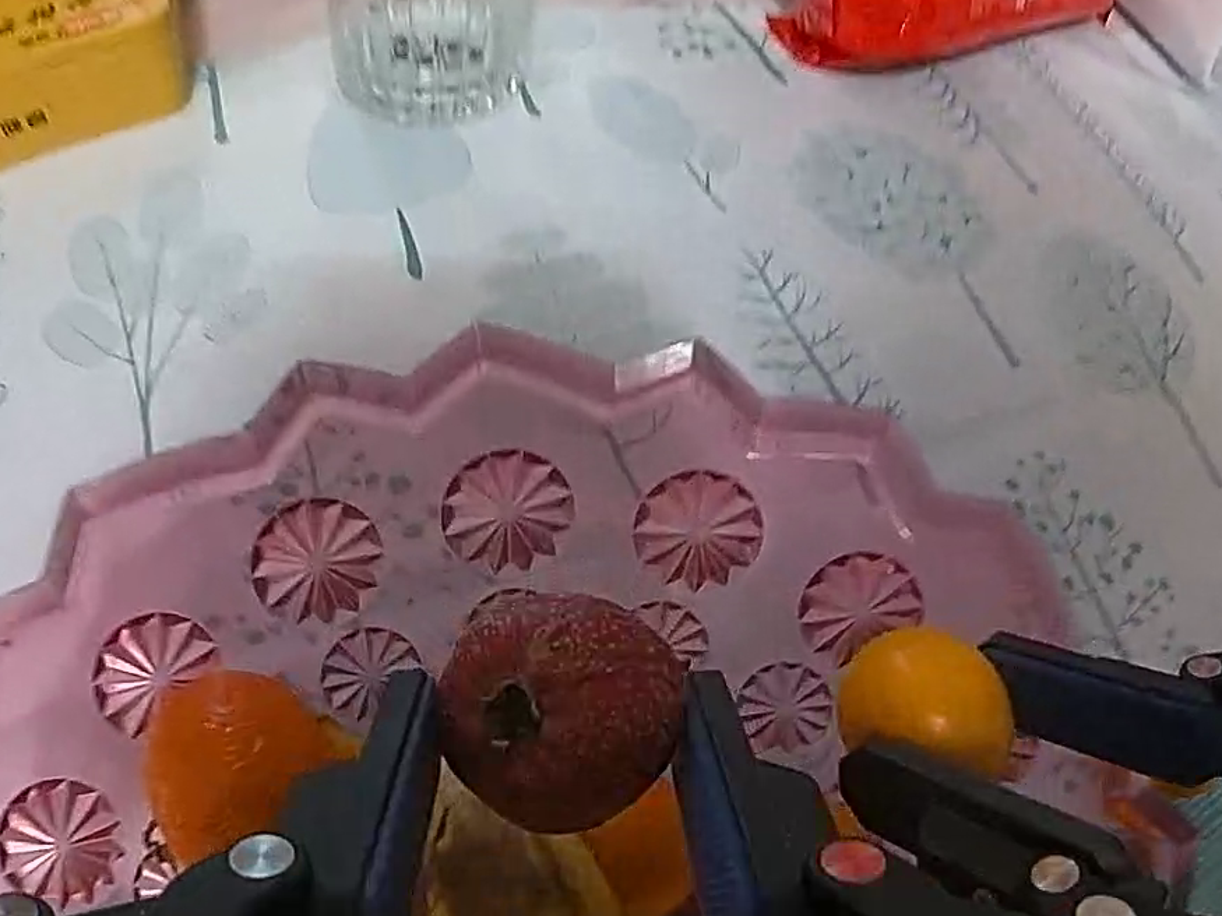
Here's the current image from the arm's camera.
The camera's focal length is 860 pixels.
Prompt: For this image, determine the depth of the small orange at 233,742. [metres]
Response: 0.142 m, roughly.

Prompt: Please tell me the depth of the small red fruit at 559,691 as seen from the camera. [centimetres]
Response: Depth: 10.7 cm.

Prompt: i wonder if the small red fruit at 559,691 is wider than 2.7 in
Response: no

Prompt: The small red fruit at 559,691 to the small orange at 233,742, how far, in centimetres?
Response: They're about 7.0 cm apart.

